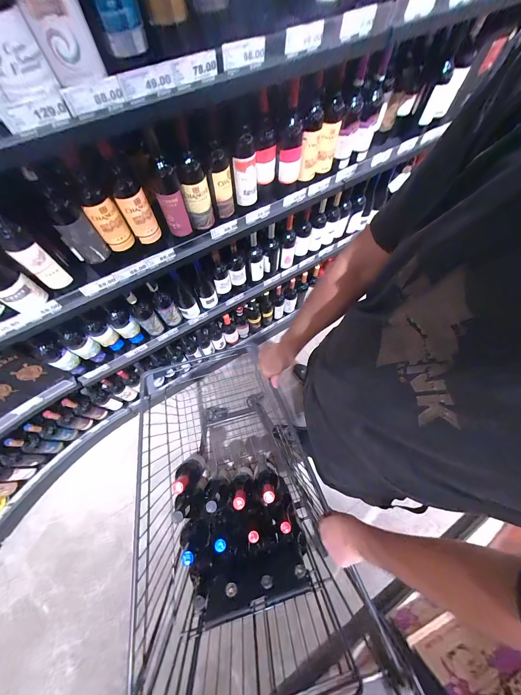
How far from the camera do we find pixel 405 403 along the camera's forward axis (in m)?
0.25

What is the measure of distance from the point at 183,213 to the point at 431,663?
4.763 ft

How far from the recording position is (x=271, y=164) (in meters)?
0.71

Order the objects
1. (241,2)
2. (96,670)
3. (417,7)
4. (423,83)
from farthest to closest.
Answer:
(96,670)
(423,83)
(417,7)
(241,2)

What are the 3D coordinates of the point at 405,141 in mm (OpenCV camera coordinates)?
(516, -735, 876)

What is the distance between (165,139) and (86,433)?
3.991ft

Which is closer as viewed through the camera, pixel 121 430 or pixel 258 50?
pixel 258 50

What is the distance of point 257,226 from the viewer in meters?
0.80

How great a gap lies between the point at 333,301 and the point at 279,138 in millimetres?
525

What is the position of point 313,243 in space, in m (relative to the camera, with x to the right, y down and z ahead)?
(0.237, -0.464, 1.093)

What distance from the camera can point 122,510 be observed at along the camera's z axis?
120.1 cm

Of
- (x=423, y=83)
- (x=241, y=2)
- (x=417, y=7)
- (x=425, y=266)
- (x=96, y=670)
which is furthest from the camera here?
(x=96, y=670)

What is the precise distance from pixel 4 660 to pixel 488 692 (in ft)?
5.43

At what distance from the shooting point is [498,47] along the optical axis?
789 mm

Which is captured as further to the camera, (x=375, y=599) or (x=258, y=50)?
(x=375, y=599)

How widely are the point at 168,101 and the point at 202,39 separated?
112 mm

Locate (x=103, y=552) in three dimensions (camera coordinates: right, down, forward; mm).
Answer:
(-727, 948, 1139)

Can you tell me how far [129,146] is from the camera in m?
0.51

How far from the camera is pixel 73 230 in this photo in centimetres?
58.3

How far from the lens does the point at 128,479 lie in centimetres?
125.5

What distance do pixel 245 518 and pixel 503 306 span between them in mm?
746

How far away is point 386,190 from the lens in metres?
1.09

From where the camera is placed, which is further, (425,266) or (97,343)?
(97,343)
